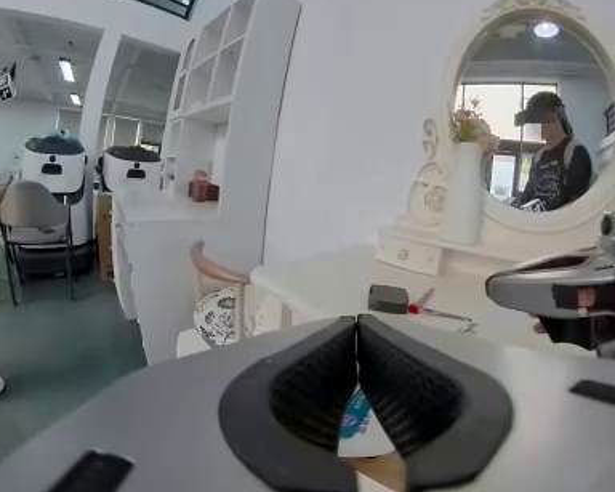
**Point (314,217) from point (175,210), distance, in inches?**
25 inches

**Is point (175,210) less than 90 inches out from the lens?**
yes

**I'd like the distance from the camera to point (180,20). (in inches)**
83 inches

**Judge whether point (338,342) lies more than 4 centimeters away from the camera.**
yes

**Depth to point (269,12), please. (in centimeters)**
83 centimeters

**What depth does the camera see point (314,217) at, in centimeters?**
97 centimeters

